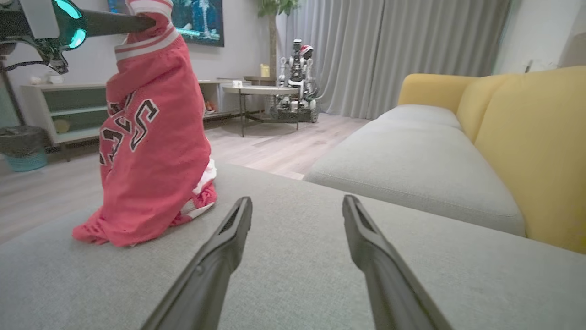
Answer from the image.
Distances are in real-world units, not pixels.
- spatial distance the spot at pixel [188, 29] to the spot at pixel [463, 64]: 10.9 ft
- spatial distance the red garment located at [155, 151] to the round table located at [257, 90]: 6.6 ft
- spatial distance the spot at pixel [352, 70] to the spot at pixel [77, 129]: 11.4 ft
